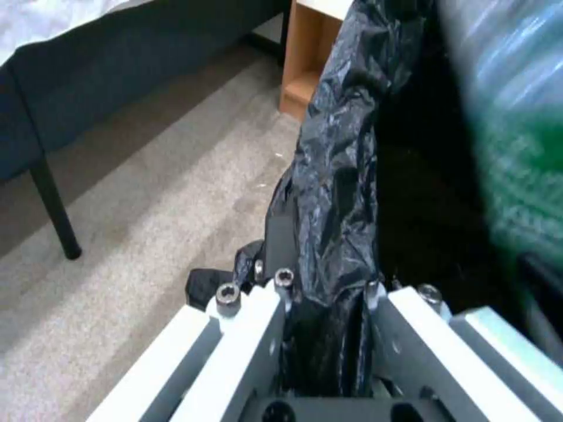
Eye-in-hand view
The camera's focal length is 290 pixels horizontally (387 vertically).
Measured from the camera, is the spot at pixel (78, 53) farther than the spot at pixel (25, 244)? No
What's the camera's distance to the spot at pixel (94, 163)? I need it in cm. Roughly 72.9 cm
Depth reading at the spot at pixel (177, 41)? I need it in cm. Roughly 61.7 cm
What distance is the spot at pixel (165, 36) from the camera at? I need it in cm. Roughly 58.1 cm
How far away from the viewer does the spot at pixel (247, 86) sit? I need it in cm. Roughly 108.1 cm
